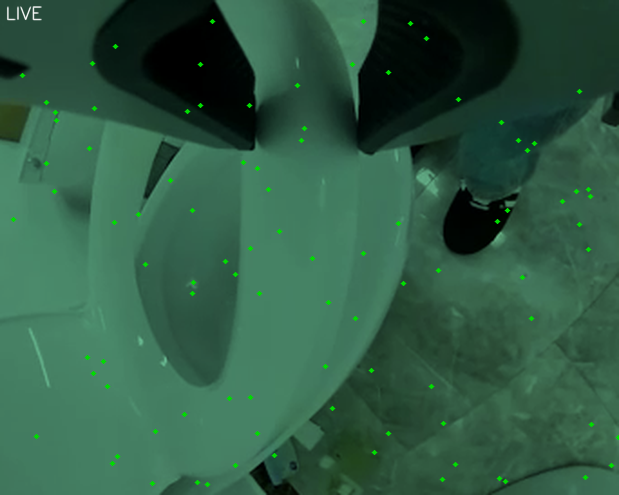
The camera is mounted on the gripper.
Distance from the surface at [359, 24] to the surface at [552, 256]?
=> 29.4 in
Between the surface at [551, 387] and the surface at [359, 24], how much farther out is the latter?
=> 10.2 in
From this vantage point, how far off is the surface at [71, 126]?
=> 28.3 in
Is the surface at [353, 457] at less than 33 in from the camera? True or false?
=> true
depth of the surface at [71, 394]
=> 10.9 in
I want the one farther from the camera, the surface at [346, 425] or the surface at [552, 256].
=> the surface at [346, 425]
